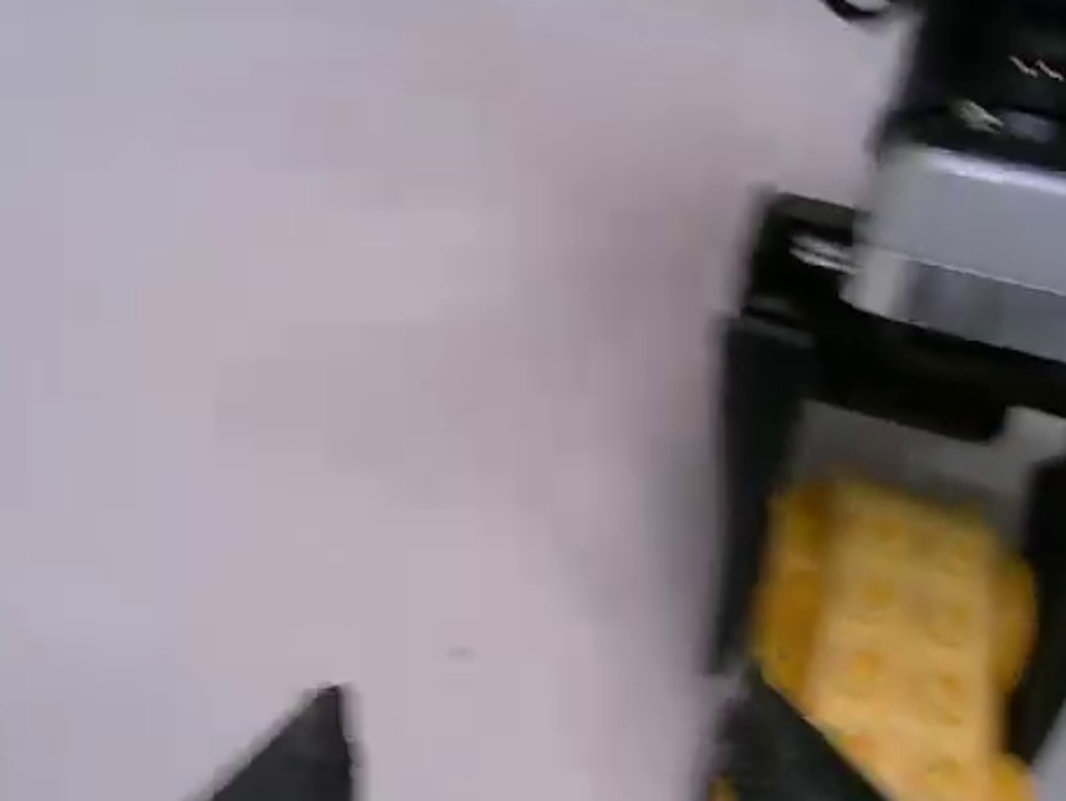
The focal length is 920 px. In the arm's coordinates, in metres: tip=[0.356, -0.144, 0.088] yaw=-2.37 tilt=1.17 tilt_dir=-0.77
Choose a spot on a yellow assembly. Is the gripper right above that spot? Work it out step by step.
Yellow assembly: pixel (907, 644)
Going straight down, the gripper lands: below the image
Gap right in the image: about 0.071 m
Gap up in the image: about 0.050 m
Image right, in the arm's axes = (cos(yaw), sin(yaw)) = (cos(-2.37), sin(-2.37)) = (-0.717, -0.697)
Image up, in the arm's axes = (-sin(yaw), cos(yaw)) = (0.697, -0.717)
Move = gap right * image right + gap up * image up = 0.071 * (-0.717, -0.697) + 0.050 * (0.697, -0.717) = (-0.016, -0.085) m
New position = tip + move = (0.356, -0.144) + (-0.016, -0.085) = (0.340, -0.229) m
Length of the move = sqrt((-0.016)^2 + (-0.085)^2) = 0.086 m
Lined up (within 0.02 m)? 0.086 >= 0.02, so no
